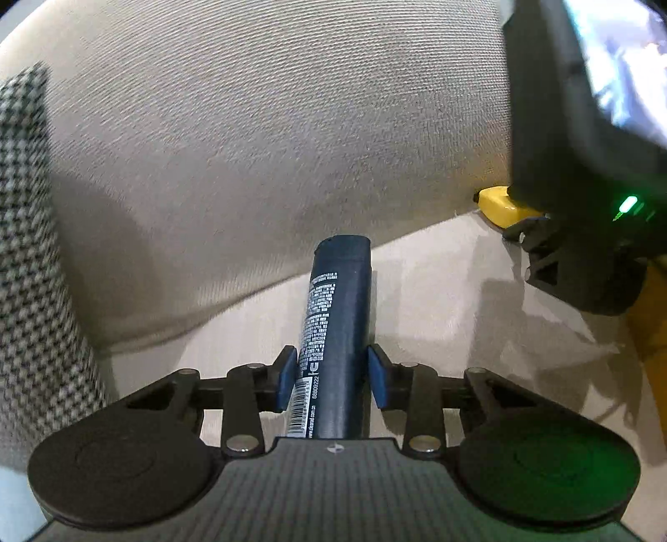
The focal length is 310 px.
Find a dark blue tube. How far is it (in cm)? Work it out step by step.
Position in the image: (340, 316)
Opposite edges: (301, 334), (368, 340)
Apparent span = √((368 − 301)² + (340 − 334)²) = 67 px
Actual span ≈ 3.1 cm
Depth = focal length × actual span ÷ apparent span = 310 × 3.1 ÷ 67 = 14.3 cm
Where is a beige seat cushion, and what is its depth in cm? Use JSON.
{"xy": [438, 292], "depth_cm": 18.1}
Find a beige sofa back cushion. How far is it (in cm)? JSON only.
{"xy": [271, 124], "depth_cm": 14.8}
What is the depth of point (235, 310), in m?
0.20
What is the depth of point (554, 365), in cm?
14.2
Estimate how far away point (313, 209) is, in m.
0.18
